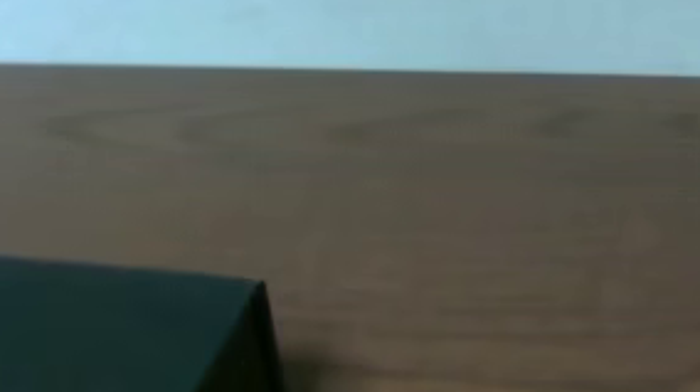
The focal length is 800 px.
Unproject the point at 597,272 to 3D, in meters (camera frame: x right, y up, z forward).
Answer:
(0.125, -0.039, 0.390)

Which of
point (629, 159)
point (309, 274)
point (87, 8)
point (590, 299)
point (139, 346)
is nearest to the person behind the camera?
point (139, 346)

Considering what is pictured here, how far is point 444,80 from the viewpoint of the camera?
1.975ft

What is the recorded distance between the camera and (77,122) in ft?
1.931

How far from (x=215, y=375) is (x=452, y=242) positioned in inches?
7.87

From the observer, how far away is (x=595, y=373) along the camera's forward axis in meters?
0.333

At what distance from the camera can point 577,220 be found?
1.410 ft

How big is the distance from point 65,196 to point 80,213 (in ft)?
0.080

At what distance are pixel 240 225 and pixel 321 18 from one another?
20.4cm

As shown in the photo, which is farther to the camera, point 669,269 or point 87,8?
point 87,8

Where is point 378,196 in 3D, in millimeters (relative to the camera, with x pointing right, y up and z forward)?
(18, 0, 473)

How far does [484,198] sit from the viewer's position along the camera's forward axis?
0.459m

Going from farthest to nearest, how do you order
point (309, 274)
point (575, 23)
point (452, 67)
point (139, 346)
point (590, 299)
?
point (452, 67) → point (575, 23) → point (309, 274) → point (590, 299) → point (139, 346)

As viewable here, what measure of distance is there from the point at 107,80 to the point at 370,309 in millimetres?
349

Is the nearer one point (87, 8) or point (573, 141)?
point (573, 141)

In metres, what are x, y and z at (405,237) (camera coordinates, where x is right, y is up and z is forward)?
(0.031, -0.022, 0.433)

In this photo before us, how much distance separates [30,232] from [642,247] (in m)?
0.329

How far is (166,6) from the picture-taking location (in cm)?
61.9

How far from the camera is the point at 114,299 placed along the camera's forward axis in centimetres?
27.9

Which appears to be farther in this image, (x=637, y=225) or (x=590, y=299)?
(x=637, y=225)

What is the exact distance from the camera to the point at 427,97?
0.579 meters

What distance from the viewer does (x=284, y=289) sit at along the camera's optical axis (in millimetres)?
407

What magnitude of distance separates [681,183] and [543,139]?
9.7cm
